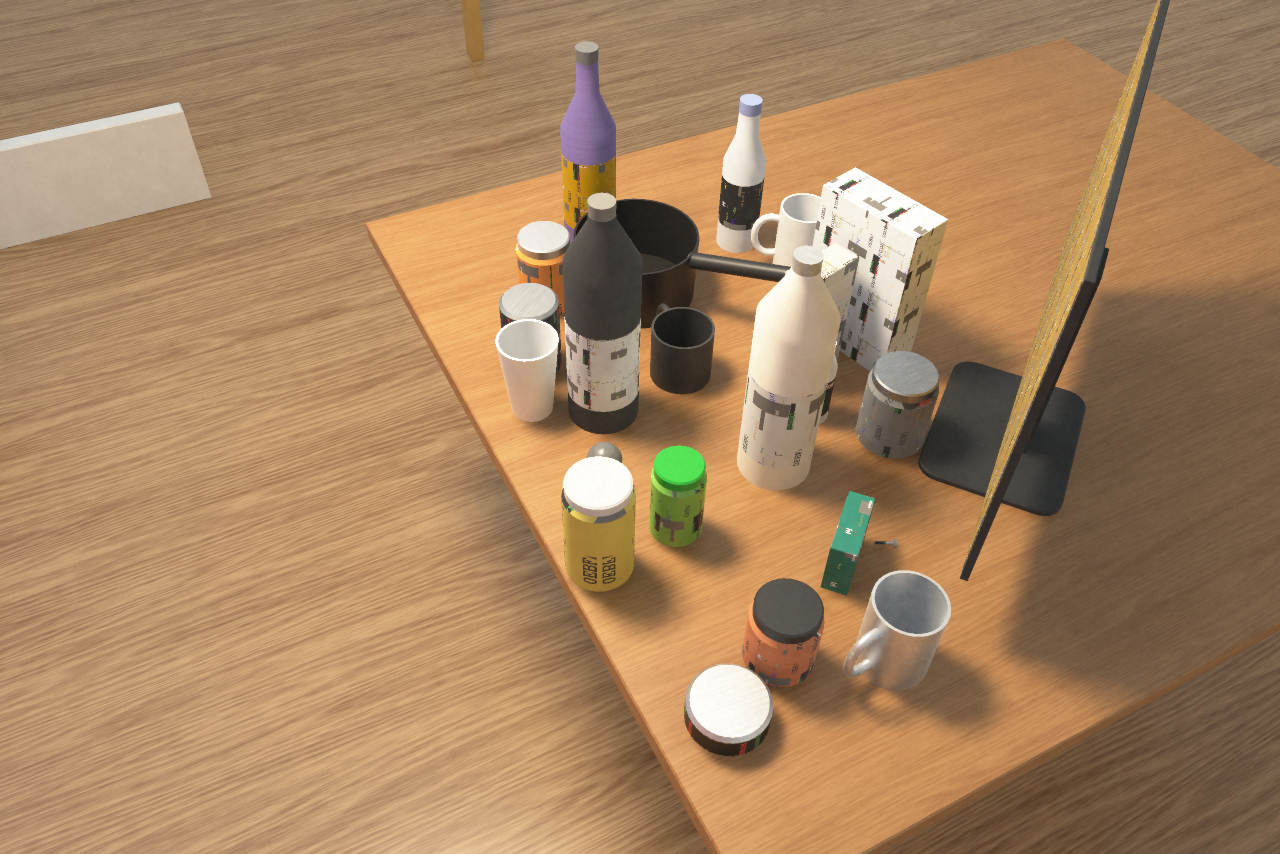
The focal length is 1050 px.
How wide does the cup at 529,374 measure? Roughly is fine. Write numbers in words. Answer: Six centimetres
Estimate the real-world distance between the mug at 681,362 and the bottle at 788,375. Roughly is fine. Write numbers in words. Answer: Twenty-three centimetres
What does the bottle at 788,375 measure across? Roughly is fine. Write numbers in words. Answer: Eight centimetres
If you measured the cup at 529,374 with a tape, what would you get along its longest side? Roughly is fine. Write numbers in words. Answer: Twelve centimetres
